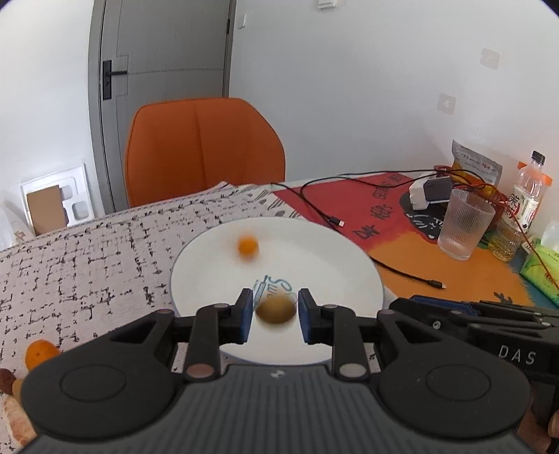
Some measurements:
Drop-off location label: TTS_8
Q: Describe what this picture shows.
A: A black gripper reaches over a table with a pale patterned cloth, where a round white dish holds a couple of small items, with an orange-backed chair and a grey door behind.
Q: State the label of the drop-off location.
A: TTS_8
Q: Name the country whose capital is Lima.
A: Peru
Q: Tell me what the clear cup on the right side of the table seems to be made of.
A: It seems to be made of clear plastic or glass.
Q: Could you check which is nearer to the camera, the patterned tablecloth at (87, 262) or point (204, 348)?
A: Point (204, 348).
